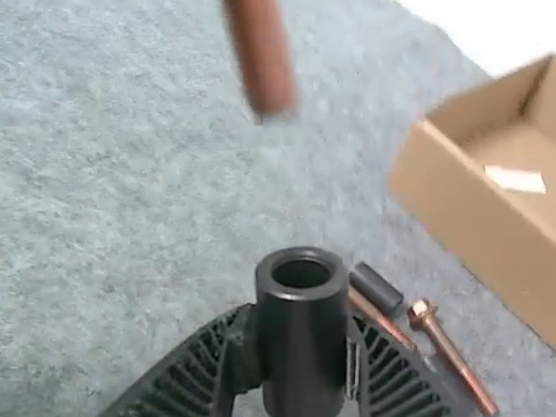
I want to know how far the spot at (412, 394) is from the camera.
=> 10 centimetres
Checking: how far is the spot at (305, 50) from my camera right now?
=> 49 centimetres
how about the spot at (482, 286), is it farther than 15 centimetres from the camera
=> Yes
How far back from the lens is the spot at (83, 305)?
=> 31 centimetres
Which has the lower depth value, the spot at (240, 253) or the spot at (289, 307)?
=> The spot at (289, 307)
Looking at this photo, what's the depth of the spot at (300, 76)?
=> 47 centimetres
